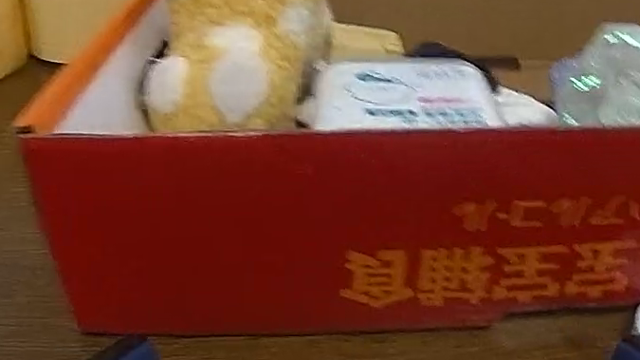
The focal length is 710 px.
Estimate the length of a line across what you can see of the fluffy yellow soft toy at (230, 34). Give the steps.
Actual size ≈ 6.3 cm
Opposite edges: (171, 23), (326, 52)
Size in pixels = √((326 − 171)² + (52 − 23)²) = 158 px
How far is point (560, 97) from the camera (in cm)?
24.2
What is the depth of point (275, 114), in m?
0.243
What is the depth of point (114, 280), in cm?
19.4
